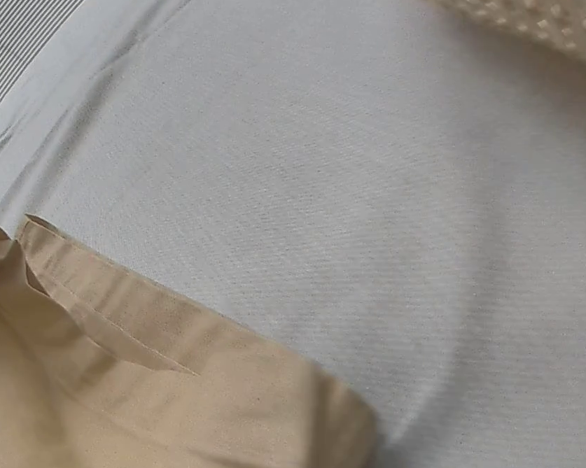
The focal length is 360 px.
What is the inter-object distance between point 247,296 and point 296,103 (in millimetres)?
80

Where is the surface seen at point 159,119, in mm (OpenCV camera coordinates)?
(-67, -65, 191)

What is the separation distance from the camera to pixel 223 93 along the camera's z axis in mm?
175

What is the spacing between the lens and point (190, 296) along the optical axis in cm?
11.7

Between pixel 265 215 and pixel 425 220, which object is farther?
pixel 265 215

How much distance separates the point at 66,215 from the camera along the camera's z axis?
18.8 cm

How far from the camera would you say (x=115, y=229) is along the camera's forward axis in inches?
6.20

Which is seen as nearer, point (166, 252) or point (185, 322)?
point (185, 322)

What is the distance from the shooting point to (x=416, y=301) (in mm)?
89

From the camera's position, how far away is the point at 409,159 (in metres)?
0.11

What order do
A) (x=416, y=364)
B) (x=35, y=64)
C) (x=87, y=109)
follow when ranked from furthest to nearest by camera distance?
(x=35, y=64)
(x=87, y=109)
(x=416, y=364)

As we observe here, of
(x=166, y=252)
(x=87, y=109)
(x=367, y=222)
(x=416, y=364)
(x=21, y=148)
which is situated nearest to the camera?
(x=416, y=364)

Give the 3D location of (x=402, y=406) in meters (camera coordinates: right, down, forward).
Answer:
(0.026, 0.036, 0.078)

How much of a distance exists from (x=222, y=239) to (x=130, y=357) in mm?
51

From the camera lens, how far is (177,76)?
0.685ft

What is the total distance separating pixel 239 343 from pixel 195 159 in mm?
91

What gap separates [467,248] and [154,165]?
0.14 meters

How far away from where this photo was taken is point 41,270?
0.16 meters

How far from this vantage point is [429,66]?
128 mm

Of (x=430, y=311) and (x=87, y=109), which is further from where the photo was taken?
(x=87, y=109)

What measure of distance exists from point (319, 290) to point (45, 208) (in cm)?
20.4

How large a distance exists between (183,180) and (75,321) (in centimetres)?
7.5

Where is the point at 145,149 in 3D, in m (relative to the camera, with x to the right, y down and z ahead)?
(-0.073, -0.047, 0.182)
